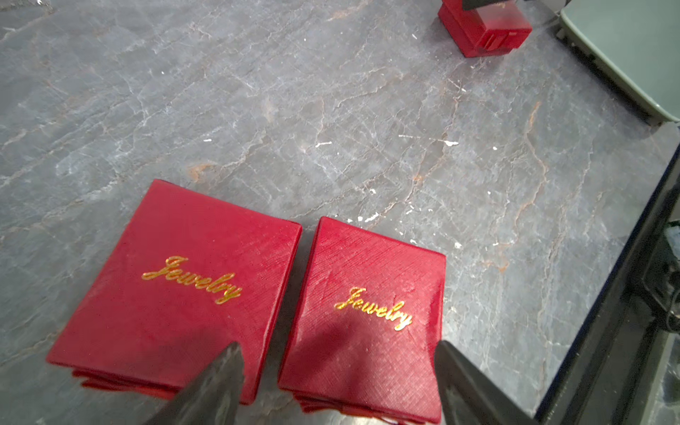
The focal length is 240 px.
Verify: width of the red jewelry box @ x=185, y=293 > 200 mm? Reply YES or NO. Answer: NO
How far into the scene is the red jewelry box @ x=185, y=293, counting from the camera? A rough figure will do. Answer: about 114 mm
